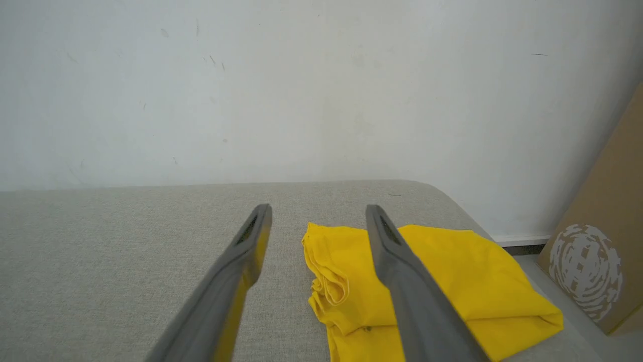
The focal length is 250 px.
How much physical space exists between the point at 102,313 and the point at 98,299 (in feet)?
0.069

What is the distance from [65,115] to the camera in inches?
20.38

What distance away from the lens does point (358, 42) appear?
0.474 meters

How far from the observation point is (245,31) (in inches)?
18.01

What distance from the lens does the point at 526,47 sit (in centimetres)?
48.3

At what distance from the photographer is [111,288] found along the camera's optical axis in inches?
9.50

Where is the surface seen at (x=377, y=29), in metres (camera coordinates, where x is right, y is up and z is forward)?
(0.109, 0.283, 0.464)

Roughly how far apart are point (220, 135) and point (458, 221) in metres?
0.496

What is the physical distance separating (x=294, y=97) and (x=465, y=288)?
442 millimetres

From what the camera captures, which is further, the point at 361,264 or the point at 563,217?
the point at 563,217

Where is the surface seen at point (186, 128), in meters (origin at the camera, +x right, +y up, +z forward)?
(-0.294, 0.111, 0.543)

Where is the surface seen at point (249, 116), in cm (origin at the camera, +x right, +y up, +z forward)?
(-15.2, 13.6, 53.6)

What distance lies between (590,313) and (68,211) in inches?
43.38

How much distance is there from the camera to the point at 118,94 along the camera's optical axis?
502mm

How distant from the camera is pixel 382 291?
211mm

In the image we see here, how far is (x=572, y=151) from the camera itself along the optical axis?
598 mm

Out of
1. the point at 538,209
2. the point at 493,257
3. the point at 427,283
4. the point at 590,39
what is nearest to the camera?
the point at 427,283

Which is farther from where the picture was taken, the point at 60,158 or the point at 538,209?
the point at 538,209

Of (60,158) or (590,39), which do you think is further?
(60,158)

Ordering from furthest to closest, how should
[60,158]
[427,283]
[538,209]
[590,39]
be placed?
[538,209] → [60,158] → [590,39] → [427,283]

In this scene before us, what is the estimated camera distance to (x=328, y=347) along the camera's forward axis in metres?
0.203

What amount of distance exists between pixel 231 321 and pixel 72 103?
0.698 metres
